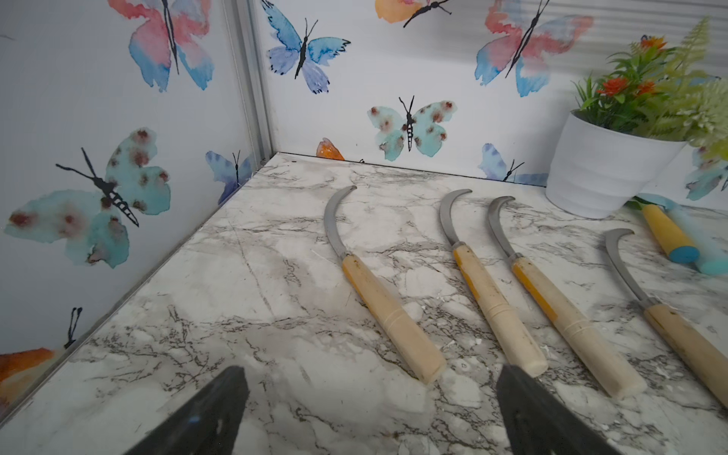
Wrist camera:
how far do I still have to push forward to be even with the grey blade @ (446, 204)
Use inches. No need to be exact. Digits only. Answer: 11
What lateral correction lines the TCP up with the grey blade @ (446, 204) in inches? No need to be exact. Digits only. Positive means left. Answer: -4
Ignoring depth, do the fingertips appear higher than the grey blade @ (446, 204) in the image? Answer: no
